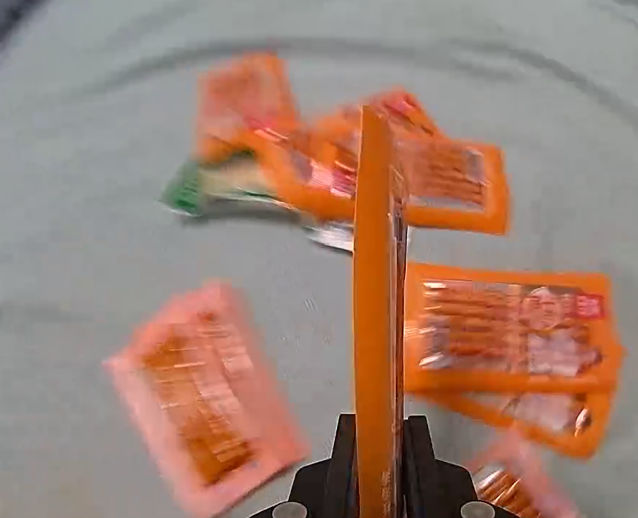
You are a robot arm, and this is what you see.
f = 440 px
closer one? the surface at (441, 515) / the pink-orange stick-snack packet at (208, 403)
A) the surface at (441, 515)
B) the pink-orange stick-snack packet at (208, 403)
A
